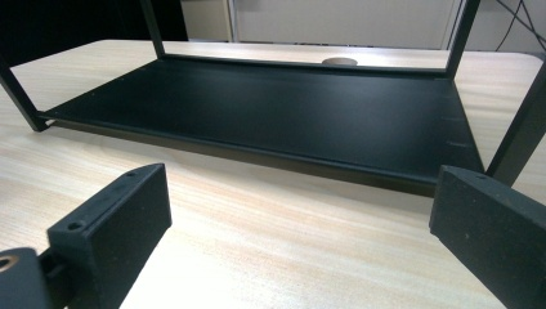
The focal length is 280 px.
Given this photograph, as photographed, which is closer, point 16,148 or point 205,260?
point 205,260

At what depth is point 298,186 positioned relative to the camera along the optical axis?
0.187 meters

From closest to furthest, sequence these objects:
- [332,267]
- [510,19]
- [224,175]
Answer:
[332,267] < [224,175] < [510,19]

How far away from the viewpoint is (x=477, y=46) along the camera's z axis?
1325 millimetres

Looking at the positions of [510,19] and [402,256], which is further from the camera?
[510,19]

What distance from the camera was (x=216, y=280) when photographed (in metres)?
0.139

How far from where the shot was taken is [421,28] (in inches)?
53.40

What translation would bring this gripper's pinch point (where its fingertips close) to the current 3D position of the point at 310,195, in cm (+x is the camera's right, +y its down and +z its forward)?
(1.6, 1.9, 6.8)

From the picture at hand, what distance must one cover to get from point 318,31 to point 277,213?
1.602 meters

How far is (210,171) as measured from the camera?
202 millimetres

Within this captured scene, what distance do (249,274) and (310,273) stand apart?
3.1 centimetres

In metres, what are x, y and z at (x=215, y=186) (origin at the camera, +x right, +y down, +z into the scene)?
(-0.038, 0.021, 0.190)

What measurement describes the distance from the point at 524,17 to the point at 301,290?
166.9 cm

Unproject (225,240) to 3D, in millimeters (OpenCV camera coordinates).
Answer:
(-27, 49, 160)

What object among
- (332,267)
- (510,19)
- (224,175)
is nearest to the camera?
(332,267)

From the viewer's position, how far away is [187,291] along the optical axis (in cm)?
13.4

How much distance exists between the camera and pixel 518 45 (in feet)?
4.157

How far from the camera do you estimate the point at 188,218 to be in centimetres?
16.8

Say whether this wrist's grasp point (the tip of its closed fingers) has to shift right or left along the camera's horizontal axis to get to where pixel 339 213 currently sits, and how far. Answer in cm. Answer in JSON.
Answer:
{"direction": "right", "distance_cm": 3.1}

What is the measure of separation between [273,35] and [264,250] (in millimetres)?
1736

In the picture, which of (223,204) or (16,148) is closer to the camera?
(223,204)

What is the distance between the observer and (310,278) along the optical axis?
136 millimetres

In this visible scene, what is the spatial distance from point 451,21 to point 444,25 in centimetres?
2.8

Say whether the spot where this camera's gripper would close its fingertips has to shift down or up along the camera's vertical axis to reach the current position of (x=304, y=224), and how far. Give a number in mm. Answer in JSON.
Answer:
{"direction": "down", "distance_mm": 34}

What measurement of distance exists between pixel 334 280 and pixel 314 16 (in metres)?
1.639

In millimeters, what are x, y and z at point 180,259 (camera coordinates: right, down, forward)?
(-49, 56, 150)

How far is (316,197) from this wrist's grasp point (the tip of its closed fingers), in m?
0.072
